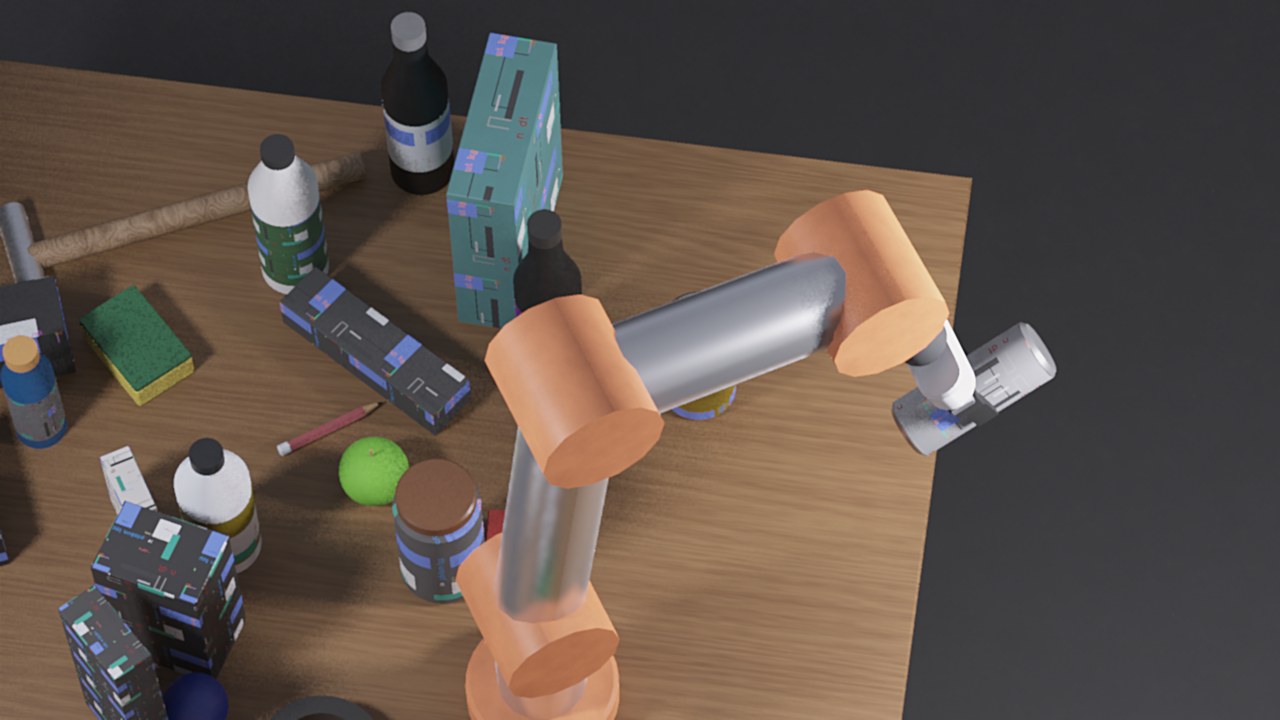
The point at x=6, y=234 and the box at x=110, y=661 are 56 cm apart.
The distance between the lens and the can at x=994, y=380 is 337 cm.
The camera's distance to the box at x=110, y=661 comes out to 335 cm.
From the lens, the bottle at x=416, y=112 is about 367 cm away.
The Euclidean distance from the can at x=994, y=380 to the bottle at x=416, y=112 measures 62 cm.
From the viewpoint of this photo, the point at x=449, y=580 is 353 cm away.
